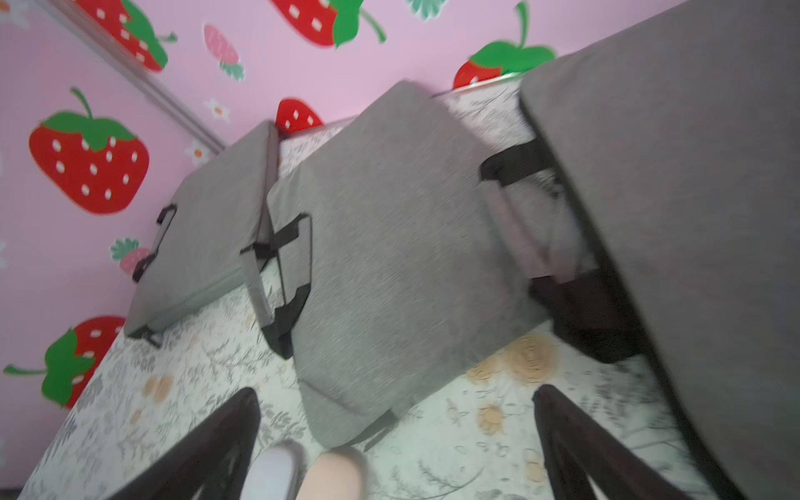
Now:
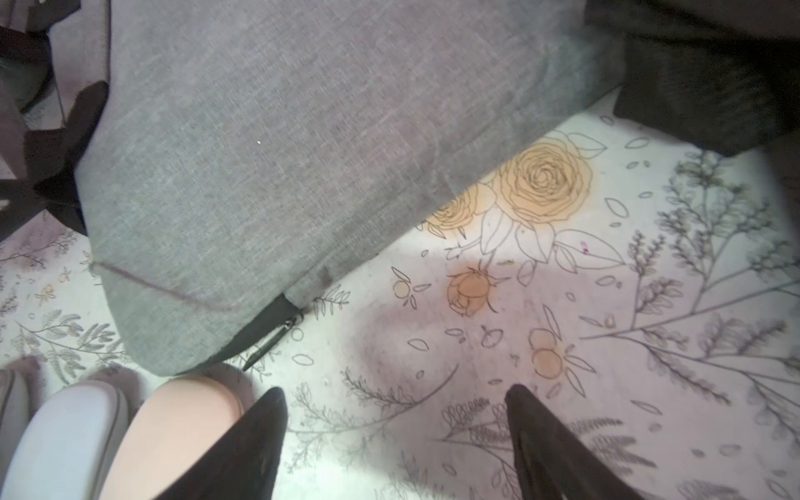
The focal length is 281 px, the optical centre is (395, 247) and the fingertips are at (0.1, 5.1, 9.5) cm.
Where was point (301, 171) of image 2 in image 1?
[402, 343]
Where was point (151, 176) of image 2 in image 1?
[330, 337]
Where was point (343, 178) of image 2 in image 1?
[422, 350]
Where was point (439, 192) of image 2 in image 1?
[471, 359]
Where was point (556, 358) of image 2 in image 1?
[539, 469]
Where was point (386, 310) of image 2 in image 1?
[443, 425]
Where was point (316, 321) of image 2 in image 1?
[404, 427]
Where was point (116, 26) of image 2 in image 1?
[316, 257]
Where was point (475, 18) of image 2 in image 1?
[485, 277]
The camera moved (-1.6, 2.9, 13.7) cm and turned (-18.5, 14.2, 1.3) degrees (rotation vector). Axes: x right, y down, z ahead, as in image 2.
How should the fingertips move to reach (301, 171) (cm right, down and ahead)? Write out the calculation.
Match in image 1: (402, 343)
Lens distortion: small, but non-square pixels can throw off triangulation
Estimated depth ≈ 11.2 cm
Right of the camera ≈ -3.7 cm
Down from the camera ≈ -2.8 cm
From the fingertips = (right, down, depth) − fingertips = (-3.7, -2.8, 11.2) − (0.1, 5.1, 9.5) = (-3.8, -7.9, 1.7) cm
Is that point where the fingertips would close? no
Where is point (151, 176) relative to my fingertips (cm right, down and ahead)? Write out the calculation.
Match in image 1: (330, 337)
Lens distortion: small
Without the rotation = (330, 337) rotated by (18.5, -14.2, -1.3) degrees = (257, 249)
Parallax in x = 257 − 151 = 106 px
Pixels from centre = 257 − 395 = -138 px
Depth = (focal length × move right − pixels from centre × move ahead) / parallax = (281 × (-1.6) − (-138) × 13.7) / 106 = (-449.6 − (-1890.6)) / 106 = 1441 / 106 = 13.6 cm
Right of the camera ≈ -11.9 cm
Down from the camera ≈ -3.2 cm
From the fingertips = (right, down, depth) − fingertips = (-11.9, -3.2, 13.6) − (0.1, 5.1, 9.5) = (-12.0, -8.3, 4.1) cm
Is that point where the fingertips would close? no
